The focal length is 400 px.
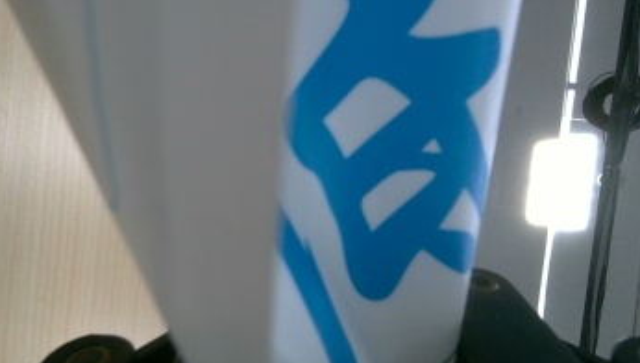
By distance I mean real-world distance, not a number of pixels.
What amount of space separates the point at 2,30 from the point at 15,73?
19 millimetres

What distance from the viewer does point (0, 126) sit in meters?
0.18

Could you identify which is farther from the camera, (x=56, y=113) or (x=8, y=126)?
(x=56, y=113)

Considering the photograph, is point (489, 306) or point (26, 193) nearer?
point (489, 306)

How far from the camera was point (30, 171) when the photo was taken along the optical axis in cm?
20.1

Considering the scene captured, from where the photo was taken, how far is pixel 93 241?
0.907 ft

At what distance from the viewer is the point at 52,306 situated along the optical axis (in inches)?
9.12

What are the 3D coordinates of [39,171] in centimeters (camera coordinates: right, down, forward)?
(-15.2, -0.6, 20.8)

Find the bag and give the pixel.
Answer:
(320, 171)

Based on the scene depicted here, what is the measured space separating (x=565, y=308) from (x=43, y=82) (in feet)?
5.58

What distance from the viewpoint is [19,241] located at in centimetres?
19.6

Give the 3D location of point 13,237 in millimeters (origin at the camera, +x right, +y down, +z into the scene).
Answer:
(-155, 28, 192)

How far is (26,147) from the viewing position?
0.20 meters

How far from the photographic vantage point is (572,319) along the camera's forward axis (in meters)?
1.48

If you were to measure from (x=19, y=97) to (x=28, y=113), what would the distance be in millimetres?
11

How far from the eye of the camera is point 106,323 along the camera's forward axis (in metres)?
0.31

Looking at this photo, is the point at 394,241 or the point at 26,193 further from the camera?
the point at 26,193

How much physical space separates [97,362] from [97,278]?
0.26 meters
